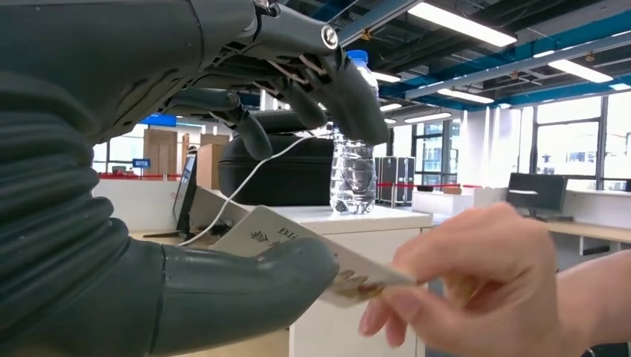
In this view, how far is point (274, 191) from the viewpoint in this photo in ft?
1.68

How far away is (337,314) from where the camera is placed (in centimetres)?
38.9

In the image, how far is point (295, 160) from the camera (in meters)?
0.50

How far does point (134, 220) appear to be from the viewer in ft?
4.53

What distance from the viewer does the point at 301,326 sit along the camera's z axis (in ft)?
1.22

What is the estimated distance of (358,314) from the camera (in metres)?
0.40
